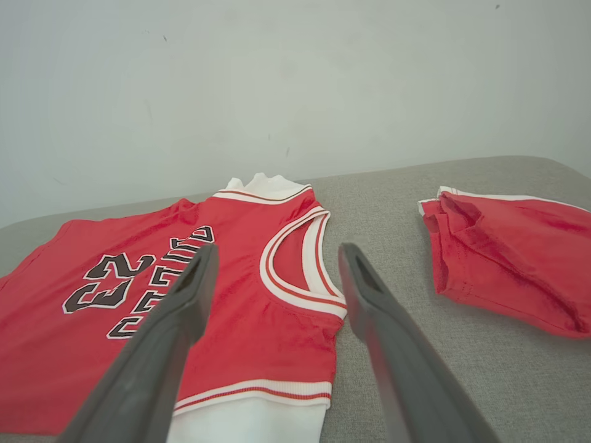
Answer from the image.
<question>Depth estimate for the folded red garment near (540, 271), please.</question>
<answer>approx. 8.2 inches</answer>
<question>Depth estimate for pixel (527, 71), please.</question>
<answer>approx. 20.3 inches</answer>
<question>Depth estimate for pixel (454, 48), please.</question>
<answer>approx. 19.9 inches</answer>
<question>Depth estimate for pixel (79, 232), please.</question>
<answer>approx. 17.1 inches</answer>
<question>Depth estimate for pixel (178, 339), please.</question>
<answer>approx. 2.9 inches</answer>
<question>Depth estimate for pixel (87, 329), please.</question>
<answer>approx. 10.8 inches</answer>
